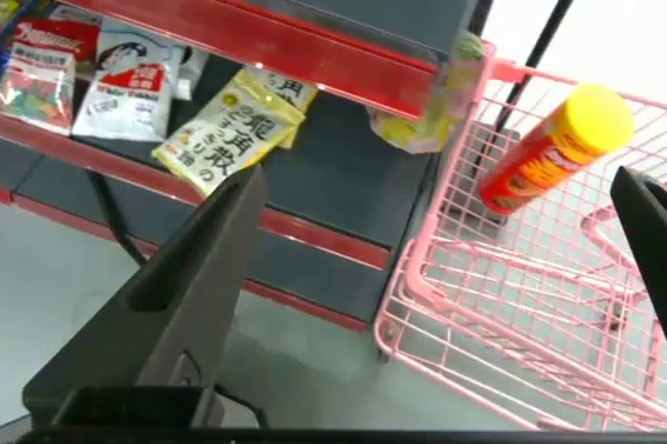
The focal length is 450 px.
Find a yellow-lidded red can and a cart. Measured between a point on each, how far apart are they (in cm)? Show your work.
Yellow-lidded red can: at (586, 128), depth ~ 40.9 cm
Cart: at (531, 319), depth ~ 116.9 cm
Offset across the image ~ 41.2 cm
Depth offset = 116.9 - 40.9 = 76.0 cm
Total distance = sqrt(offset across the image**2 + depth offset**2) = sqrt(41.2**2 + 76.0**2) = 86.4 cm
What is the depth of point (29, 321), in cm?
105.8
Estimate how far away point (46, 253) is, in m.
1.11
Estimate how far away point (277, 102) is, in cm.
70.3
